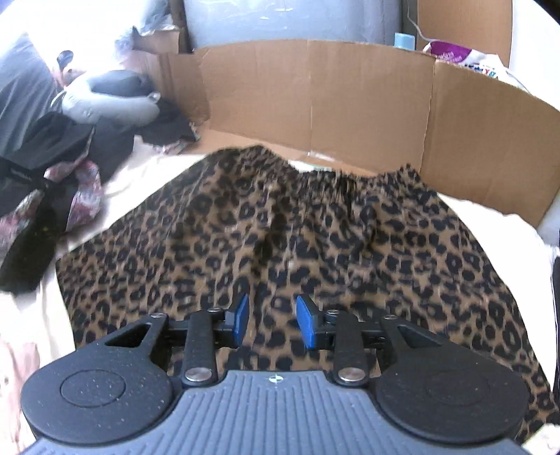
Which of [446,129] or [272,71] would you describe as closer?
[446,129]

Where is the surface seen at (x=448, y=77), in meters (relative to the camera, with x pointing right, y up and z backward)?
(0.207, 0.194, -0.217)

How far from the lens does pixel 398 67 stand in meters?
0.263

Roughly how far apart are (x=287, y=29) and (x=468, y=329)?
20.57 inches

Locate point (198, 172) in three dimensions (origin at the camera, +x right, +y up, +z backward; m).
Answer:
(-0.119, 0.099, -0.368)

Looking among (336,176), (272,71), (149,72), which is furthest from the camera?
(149,72)

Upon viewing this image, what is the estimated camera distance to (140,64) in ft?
1.751

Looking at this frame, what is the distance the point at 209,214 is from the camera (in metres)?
0.321

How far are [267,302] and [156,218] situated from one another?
0.700 ft

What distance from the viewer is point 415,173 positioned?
12.62 inches

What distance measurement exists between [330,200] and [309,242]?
69 mm

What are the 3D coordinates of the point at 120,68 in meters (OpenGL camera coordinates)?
(-0.469, 0.507, -0.540)

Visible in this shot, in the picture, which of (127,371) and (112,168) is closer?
(127,371)

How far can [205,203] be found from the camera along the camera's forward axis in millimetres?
324

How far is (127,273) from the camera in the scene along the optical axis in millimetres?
283

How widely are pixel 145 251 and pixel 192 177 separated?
132mm

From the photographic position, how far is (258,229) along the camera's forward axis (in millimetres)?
294

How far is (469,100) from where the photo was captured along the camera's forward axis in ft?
0.717

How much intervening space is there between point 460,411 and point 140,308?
28.4 cm

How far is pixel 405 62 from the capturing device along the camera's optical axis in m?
0.251

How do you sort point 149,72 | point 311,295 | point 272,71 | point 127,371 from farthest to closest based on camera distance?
point 149,72 > point 272,71 > point 311,295 > point 127,371

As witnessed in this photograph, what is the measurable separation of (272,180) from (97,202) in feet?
0.952

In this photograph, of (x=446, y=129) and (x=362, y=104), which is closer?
(x=446, y=129)
